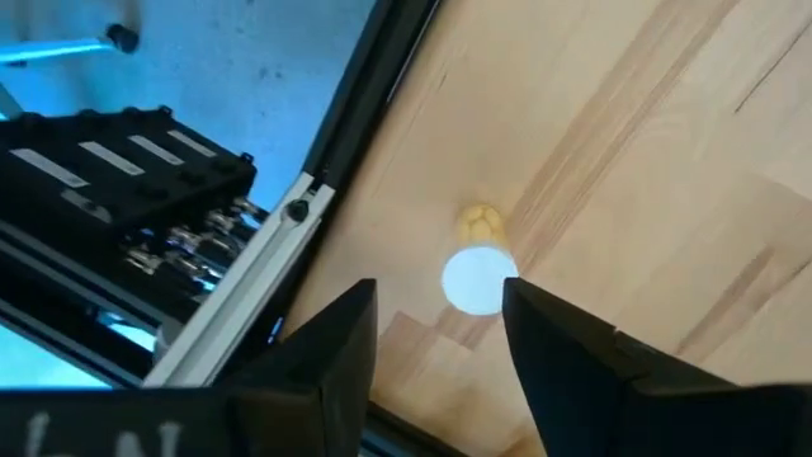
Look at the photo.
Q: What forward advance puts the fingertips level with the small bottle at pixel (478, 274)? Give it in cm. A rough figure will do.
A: 3 centimeters
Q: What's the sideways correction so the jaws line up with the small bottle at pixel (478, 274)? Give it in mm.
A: 14 millimeters to the right
